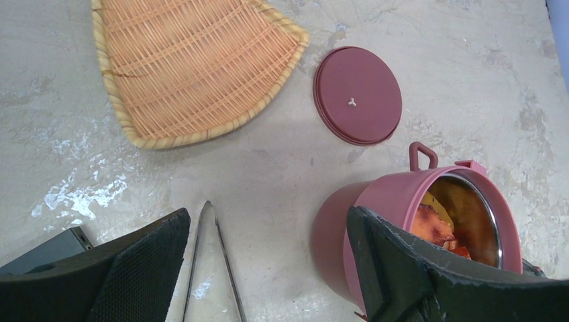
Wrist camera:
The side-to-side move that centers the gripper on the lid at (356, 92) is 10.2 centimeters right.
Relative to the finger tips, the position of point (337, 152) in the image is higher.
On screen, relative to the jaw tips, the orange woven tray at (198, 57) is higher.
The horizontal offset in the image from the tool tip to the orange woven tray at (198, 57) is 9.6 centimeters left.
